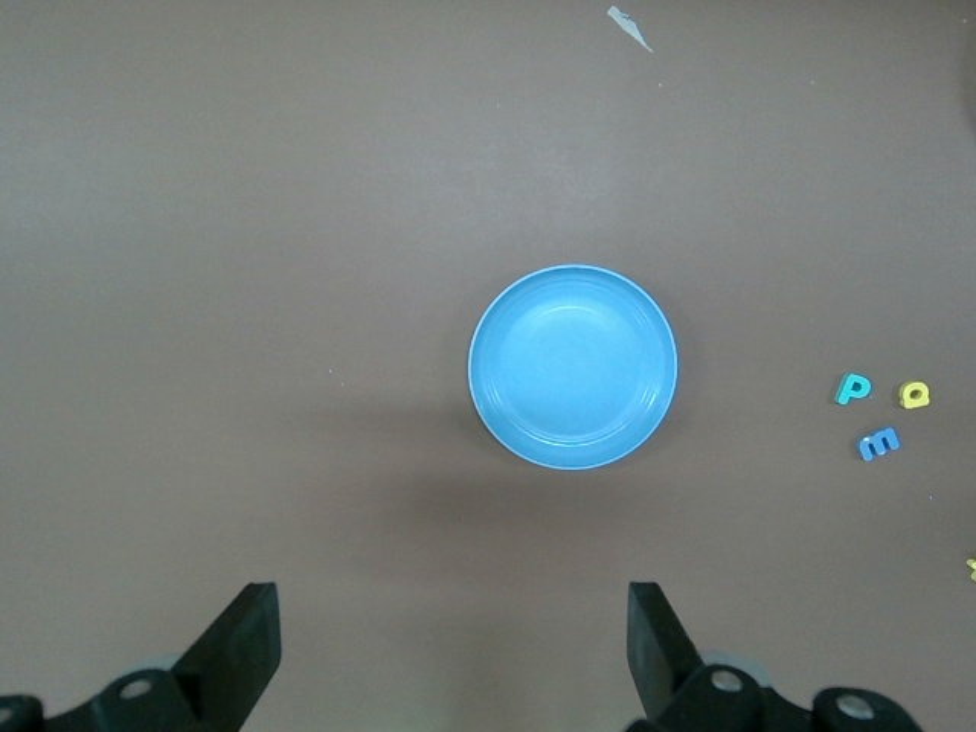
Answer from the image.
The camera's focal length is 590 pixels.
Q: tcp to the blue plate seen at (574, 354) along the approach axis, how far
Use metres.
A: 0.417
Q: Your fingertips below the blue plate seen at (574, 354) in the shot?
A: yes
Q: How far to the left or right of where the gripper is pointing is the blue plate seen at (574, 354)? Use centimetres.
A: right by 8.9
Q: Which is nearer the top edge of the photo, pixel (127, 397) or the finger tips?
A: pixel (127, 397)
